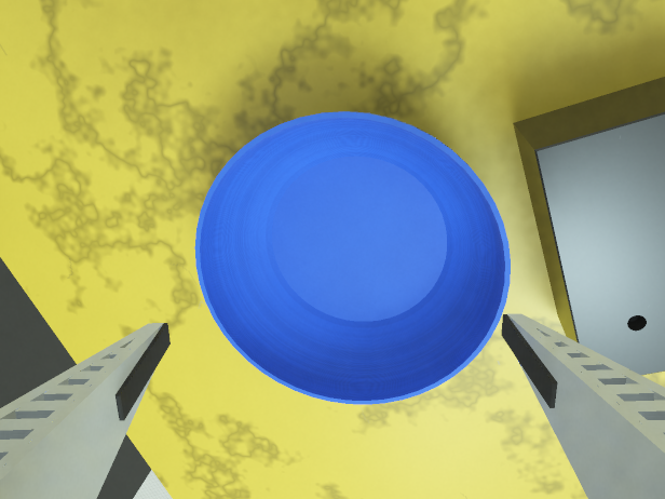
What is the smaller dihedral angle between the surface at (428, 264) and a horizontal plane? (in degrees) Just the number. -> 0
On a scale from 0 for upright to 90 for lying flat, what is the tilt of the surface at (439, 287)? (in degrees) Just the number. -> 51
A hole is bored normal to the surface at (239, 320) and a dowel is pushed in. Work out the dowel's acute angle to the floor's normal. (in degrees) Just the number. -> 69
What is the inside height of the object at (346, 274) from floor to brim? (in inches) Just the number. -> 1.1
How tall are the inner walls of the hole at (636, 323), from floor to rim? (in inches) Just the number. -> 0.2
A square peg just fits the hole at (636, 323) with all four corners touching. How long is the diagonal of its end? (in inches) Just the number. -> 0.2
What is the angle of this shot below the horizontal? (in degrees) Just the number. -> 66
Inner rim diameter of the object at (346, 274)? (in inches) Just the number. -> 4.2
